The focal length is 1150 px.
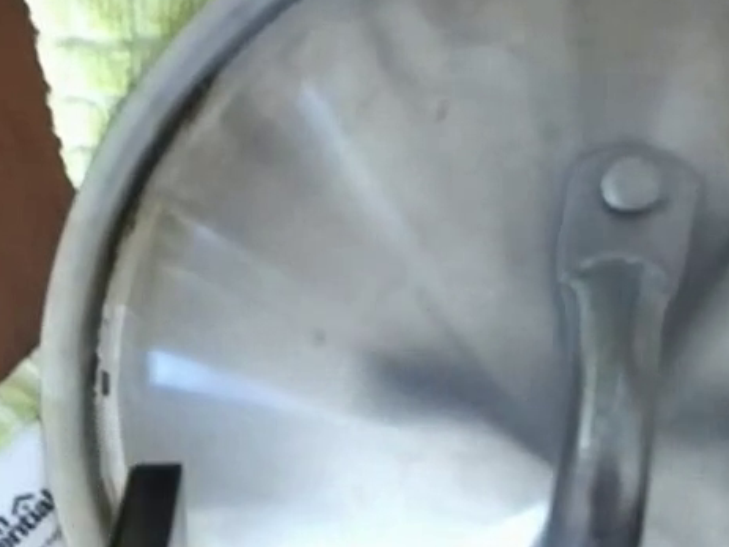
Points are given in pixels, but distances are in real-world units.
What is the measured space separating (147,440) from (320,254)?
4.9cm

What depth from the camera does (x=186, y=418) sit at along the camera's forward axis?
0.684 feet

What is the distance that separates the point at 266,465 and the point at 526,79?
80 millimetres

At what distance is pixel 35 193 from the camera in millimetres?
221

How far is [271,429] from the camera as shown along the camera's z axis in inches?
8.08

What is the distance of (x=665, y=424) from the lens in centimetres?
19.0

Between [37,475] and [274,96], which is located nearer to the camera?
[274,96]

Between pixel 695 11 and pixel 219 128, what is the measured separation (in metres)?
0.078

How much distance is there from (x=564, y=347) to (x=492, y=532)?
0.037m

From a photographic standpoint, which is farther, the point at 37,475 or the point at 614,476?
the point at 37,475

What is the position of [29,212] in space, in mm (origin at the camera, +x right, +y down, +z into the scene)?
(-65, -12, 222)

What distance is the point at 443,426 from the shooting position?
0.649ft

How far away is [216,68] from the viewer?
197 millimetres

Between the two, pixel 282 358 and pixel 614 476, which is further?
pixel 282 358

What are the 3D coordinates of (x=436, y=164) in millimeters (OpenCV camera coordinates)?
(11, -17, 191)

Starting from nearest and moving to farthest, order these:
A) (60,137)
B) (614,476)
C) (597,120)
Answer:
1. (614,476)
2. (597,120)
3. (60,137)

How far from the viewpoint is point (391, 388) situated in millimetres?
199

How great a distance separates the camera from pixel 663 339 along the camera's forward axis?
7.40 inches

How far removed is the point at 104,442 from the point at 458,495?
0.219 feet

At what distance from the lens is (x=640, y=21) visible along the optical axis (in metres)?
0.183

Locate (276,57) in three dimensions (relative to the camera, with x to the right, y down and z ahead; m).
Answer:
(-0.015, -0.036, 0.195)

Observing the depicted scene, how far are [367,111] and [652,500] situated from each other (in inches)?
3.14

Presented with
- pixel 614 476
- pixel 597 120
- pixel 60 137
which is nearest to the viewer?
pixel 614 476
